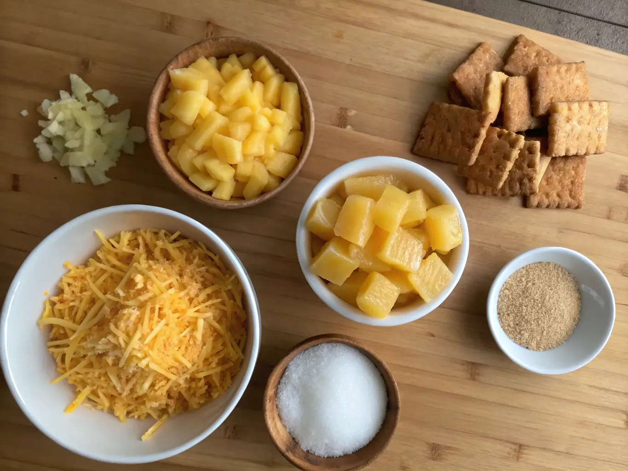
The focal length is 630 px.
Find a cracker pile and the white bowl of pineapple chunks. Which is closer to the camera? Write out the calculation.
Cracker pile: at (518, 125), depth ≈ 48.7 cm
White bowl of pineapple chunks: at (382, 240), depth ≈ 41.4 cm
Comparison: 41.4 < 48.7
Closer: white bowl of pineapple chunks
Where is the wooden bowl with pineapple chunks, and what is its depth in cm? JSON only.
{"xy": [234, 136], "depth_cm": 42.8}
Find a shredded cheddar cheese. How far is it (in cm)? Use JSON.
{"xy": [146, 327], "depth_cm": 38.5}
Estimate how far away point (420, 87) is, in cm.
49.4
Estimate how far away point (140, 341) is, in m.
0.385
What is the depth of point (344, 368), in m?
0.450
